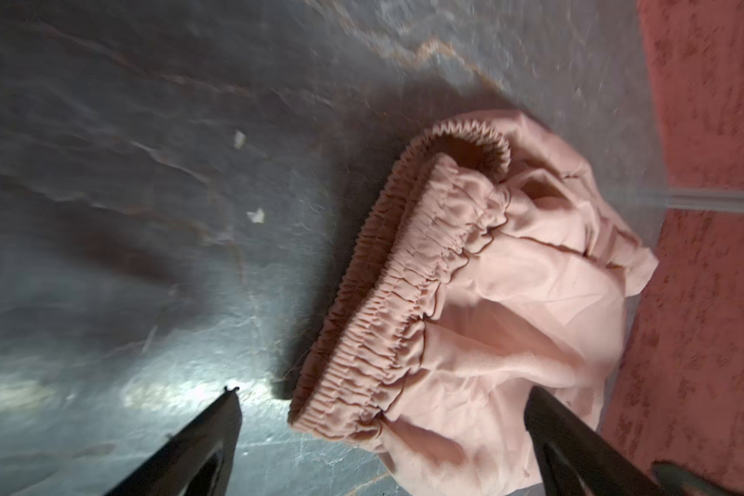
**Question:** Is the cloth at (499, 264) at a distance of less than 0.058 metres from the tips of the gripper fingers?
**Answer:** No

